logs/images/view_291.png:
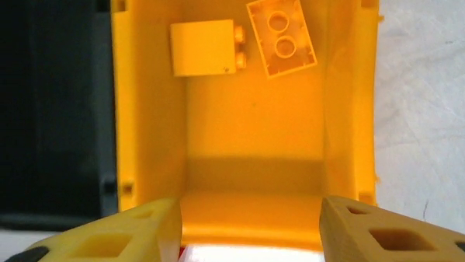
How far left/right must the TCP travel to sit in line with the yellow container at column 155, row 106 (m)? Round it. 0.05 metres to the left.
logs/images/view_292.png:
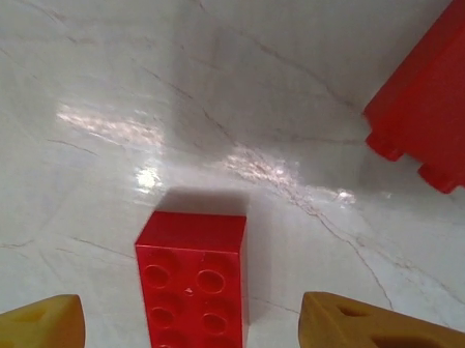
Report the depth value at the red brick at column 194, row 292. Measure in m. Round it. About 0.12 metres.
